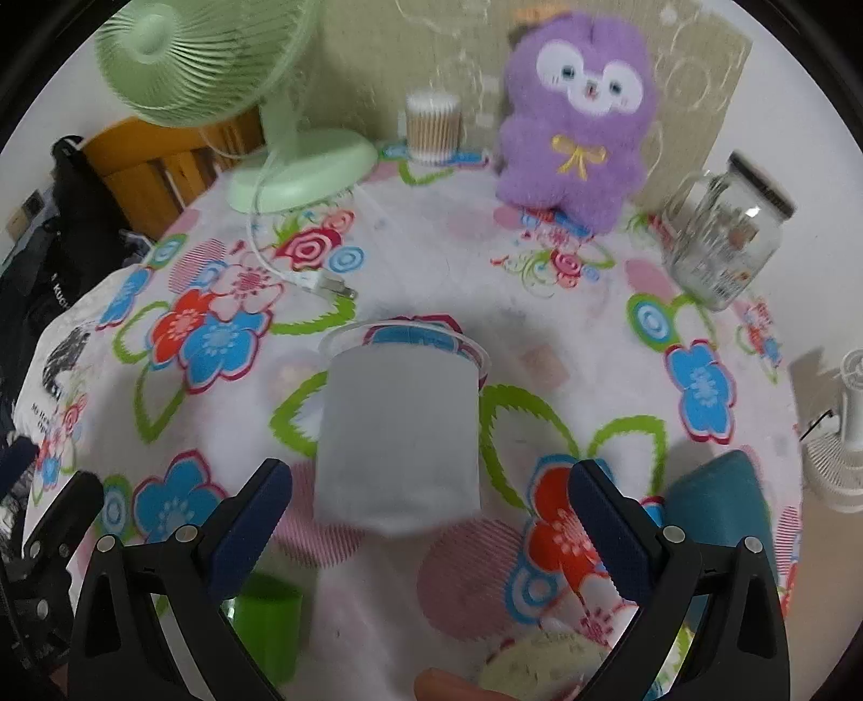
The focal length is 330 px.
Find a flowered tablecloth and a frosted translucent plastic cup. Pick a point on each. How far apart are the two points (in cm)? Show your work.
Flowered tablecloth: pixel (486, 302), depth ≈ 21.6 cm
Frosted translucent plastic cup: pixel (399, 426), depth ≈ 11.2 cm
Gap in the image plane ≈ 8.0 cm
Depth gap = 21.6 − 11.2 = 10.4 cm
Straight-line distance = √(gap in the image plane² + depth gap²) = √(8.0² + 10.4²) = 13.1 cm
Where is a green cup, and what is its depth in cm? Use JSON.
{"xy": [267, 626], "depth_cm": 9.0}
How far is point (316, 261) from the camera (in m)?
0.23
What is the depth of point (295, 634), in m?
0.10
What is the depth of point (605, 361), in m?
0.20
